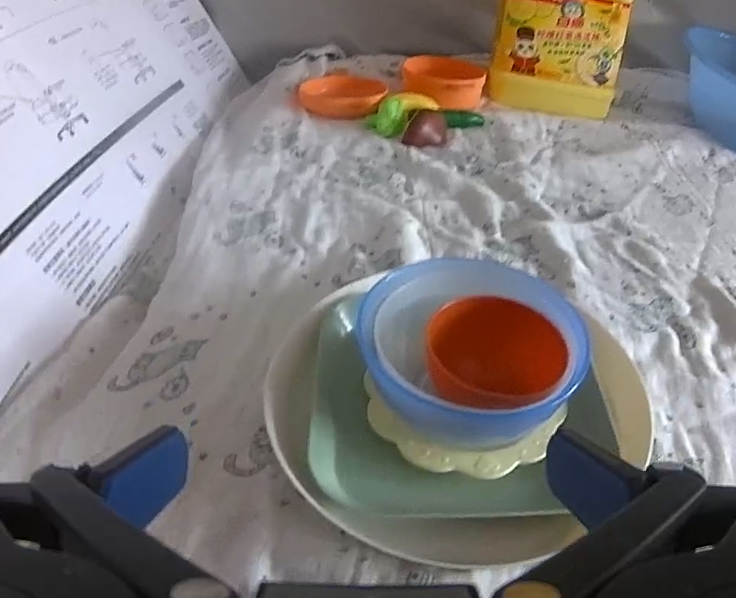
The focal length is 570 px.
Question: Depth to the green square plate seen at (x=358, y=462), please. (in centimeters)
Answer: 24.3 cm from the camera.

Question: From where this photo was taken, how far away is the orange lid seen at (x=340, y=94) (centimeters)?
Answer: It's 58.6 cm away.

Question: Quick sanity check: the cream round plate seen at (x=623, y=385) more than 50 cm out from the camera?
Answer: No

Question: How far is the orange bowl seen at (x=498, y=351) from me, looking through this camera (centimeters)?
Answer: Roughly 26.4 cm.

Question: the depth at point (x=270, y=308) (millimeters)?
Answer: It's 338 mm away.

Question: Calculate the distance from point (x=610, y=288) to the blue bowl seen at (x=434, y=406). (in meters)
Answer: ~0.206 m

